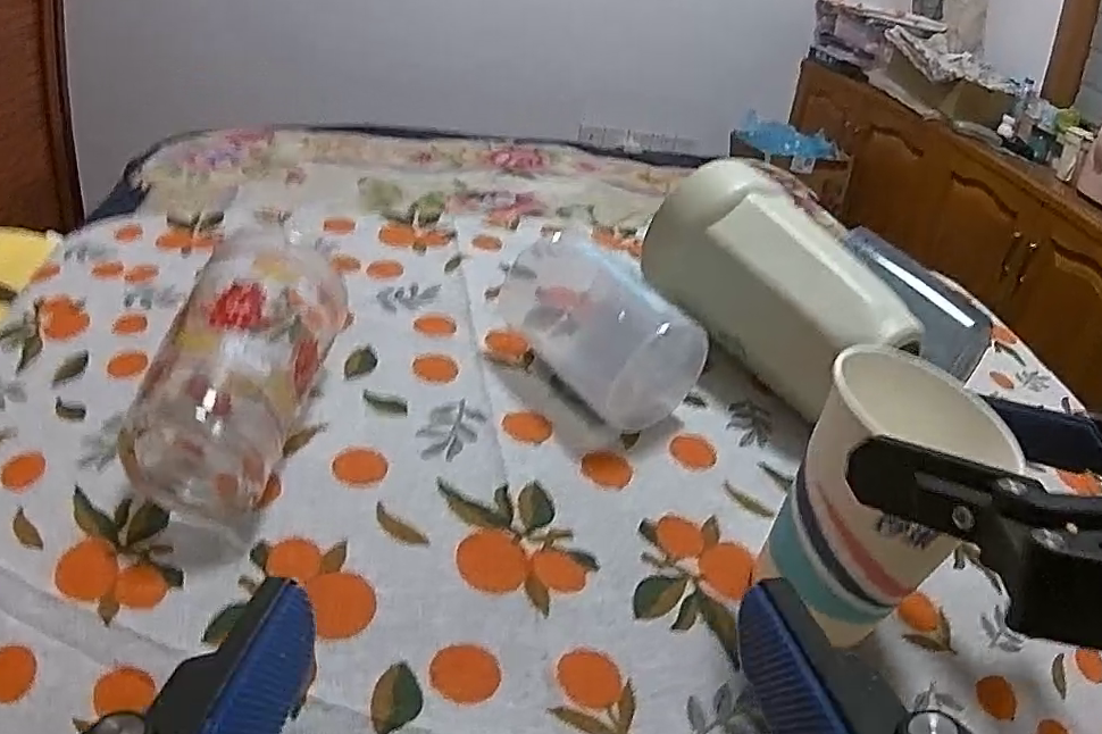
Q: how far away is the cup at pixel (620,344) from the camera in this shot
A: That's 27 cm.
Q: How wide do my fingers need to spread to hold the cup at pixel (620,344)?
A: Close to 5 cm.
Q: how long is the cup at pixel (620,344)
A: Roughly 9 cm at its longest.
